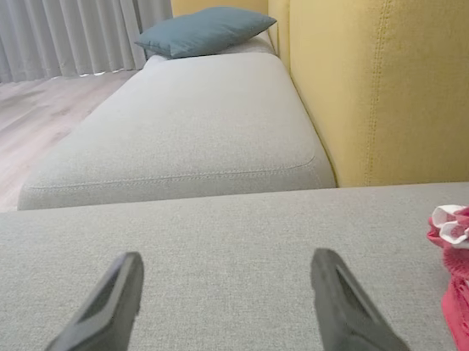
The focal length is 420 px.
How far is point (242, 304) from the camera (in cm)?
32.3
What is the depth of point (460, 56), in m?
0.513
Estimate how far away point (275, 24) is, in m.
1.821
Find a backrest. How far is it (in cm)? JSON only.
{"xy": [444, 15], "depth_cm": 49.5}
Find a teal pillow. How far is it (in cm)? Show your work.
Pixel: (196, 34)
Endpoints: (145, 48), (265, 15)
Apparent size = sqrt((265 - 145)^2 + (48 - 15)^2) = 124 px
Real size ≈ 53.0 cm
Distance = focal length * real size / apparent size = 420 * 53.0 / 124 = 179.5 cm
